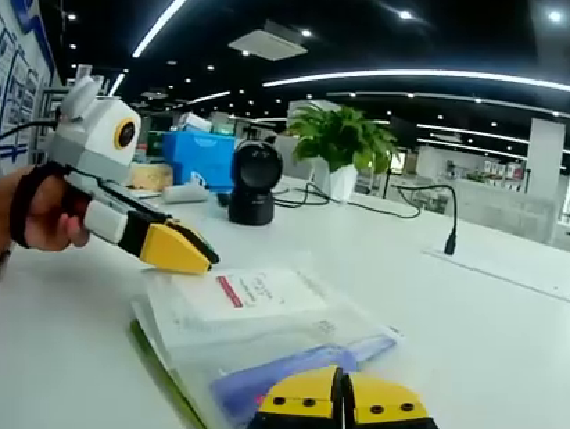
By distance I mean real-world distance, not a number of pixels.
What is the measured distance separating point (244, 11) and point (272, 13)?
402 millimetres

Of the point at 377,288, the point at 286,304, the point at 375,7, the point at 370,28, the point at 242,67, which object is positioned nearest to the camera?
the point at 286,304

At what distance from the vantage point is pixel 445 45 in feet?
9.52

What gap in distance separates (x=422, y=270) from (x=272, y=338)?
0.897 feet

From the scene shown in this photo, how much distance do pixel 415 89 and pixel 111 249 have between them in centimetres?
533.8

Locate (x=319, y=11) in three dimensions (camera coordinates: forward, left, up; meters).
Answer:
(3.032, -0.269, 2.537)

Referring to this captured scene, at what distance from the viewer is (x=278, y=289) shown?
0.697ft

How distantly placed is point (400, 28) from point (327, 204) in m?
3.34

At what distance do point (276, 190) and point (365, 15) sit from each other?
3.19 metres

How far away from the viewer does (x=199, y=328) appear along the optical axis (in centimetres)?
15.5

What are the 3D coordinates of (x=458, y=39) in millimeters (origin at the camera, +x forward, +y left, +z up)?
(2675, -1965, 2230)

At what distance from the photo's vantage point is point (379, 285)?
30.2 cm

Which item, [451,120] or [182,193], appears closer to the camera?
[182,193]

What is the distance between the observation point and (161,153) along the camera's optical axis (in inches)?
31.96

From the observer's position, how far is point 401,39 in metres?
3.15

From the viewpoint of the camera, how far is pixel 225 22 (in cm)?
365.0

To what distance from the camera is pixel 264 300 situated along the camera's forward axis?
19.4cm

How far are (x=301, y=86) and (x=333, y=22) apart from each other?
80.46 inches

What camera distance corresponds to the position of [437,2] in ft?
7.14

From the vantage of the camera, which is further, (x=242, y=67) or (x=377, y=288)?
(x=242, y=67)

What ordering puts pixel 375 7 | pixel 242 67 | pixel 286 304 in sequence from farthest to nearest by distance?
pixel 242 67 > pixel 375 7 > pixel 286 304

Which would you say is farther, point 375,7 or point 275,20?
point 275,20

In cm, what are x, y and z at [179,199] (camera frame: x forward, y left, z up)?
(58.5, 22.2, 3.3)
